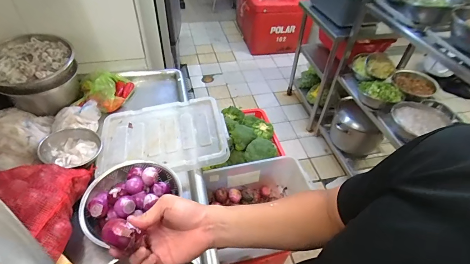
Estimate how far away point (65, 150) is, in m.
0.80
